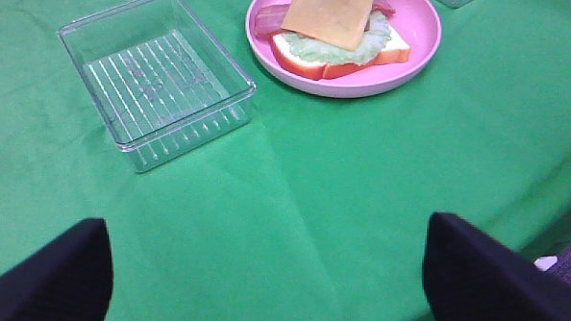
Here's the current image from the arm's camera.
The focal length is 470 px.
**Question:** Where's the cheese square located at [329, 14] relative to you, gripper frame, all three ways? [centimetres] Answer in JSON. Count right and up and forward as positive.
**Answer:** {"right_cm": 7.5, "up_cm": 0.0, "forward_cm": 42.2}

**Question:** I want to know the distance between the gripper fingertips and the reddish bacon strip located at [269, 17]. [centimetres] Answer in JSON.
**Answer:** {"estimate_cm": 43.9}

